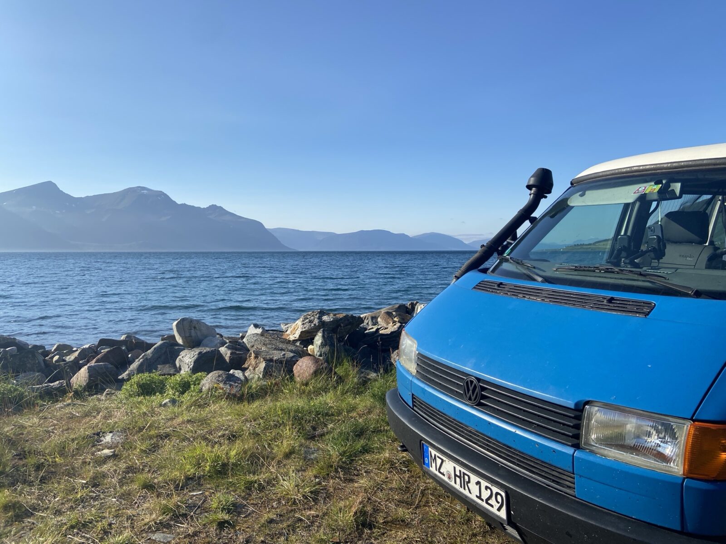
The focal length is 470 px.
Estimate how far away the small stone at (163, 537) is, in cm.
300.3
